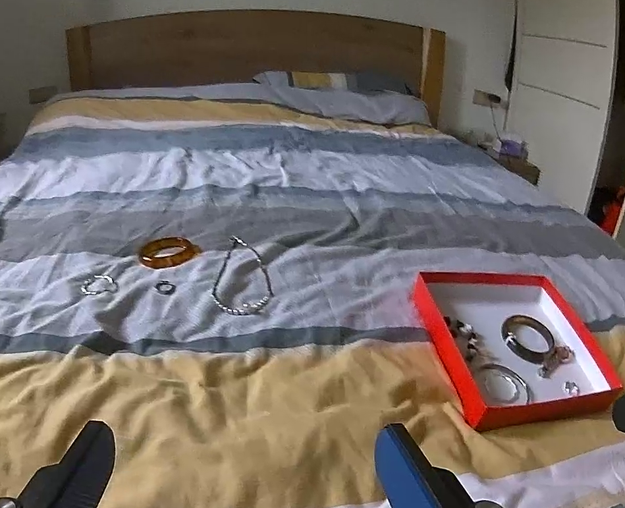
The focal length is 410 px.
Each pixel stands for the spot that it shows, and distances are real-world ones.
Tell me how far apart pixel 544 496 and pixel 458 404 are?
0.399 ft

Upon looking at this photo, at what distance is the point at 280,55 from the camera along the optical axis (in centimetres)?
176.3

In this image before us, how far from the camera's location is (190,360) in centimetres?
34.9

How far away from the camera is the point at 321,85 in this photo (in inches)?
69.62

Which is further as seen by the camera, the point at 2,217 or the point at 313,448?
the point at 2,217

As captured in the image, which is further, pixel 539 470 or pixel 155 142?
pixel 155 142

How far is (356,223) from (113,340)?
0.42m

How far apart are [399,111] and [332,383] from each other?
1569 millimetres

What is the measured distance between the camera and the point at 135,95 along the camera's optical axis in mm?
1455

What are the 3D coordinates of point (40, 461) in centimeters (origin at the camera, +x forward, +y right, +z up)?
(22.6, -20.3, -15.3)

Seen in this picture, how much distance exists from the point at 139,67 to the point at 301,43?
0.76 meters

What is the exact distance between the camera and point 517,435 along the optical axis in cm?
30.8

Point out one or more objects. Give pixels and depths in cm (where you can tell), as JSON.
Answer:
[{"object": "wooden headboard", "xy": [249, 49], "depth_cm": 172.8}, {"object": "small silver bracelet", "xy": [99, 286]}, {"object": "amber bangle", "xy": [170, 253]}, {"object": "tiny ring", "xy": [165, 287]}, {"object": "nightstand", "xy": [516, 161], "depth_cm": 189.6}, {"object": "silver necklace", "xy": [243, 292]}]

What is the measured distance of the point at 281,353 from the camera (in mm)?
375

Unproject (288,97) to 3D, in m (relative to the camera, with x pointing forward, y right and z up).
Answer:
(1.611, -0.078, 0.657)

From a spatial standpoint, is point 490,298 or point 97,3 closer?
point 490,298

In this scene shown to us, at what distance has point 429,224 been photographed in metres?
0.69

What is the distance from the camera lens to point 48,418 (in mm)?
262
